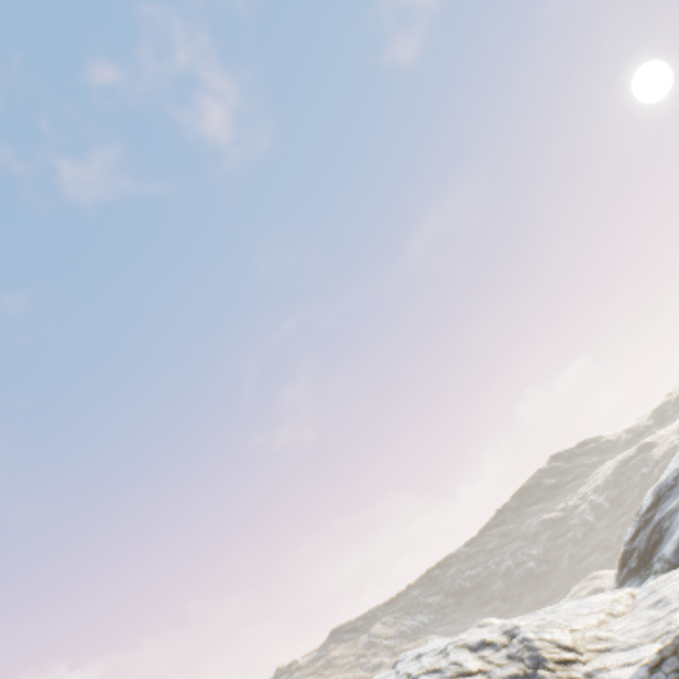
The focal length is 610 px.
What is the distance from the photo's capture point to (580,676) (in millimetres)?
15680

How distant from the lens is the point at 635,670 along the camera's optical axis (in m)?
10.1

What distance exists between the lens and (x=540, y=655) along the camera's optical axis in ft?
55.7

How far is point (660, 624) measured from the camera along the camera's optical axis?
53.6 feet

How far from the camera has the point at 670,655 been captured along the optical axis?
1023cm

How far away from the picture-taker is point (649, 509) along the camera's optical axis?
30.0m

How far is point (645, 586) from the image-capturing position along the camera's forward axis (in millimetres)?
23020

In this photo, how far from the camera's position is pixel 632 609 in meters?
21.5

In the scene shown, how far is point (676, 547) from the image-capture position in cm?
2367

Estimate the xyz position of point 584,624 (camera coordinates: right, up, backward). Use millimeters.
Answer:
(9599, -11223, -21885)

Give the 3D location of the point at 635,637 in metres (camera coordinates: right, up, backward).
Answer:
(8.87, -8.95, -16.53)
